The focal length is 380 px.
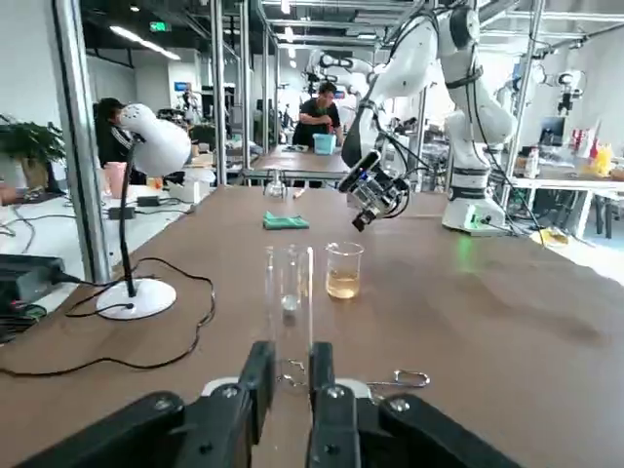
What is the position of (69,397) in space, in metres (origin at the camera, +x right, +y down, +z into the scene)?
(-0.309, 0.201, 0.475)

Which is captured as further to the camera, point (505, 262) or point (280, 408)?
point (505, 262)

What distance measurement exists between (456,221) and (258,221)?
2.206 ft

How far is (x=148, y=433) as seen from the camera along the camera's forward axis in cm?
9.5

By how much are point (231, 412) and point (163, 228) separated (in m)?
1.194

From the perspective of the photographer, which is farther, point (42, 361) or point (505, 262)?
point (505, 262)

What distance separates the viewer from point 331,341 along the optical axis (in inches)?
24.34

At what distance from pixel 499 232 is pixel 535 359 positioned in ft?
2.421

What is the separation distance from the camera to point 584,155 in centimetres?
269.9

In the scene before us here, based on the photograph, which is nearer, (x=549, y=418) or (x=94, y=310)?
(x=549, y=418)

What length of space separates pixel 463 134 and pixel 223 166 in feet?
4.198

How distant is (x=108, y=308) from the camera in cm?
64.8

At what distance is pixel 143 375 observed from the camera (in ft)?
1.708

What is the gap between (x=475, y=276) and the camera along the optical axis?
903 mm

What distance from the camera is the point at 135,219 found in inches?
51.27

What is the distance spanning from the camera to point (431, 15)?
0.871 meters

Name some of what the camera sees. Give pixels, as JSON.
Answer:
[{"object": "clear test tube", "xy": [291, 292]}]

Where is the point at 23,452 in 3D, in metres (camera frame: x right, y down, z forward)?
(-0.306, 0.225, 0.397)
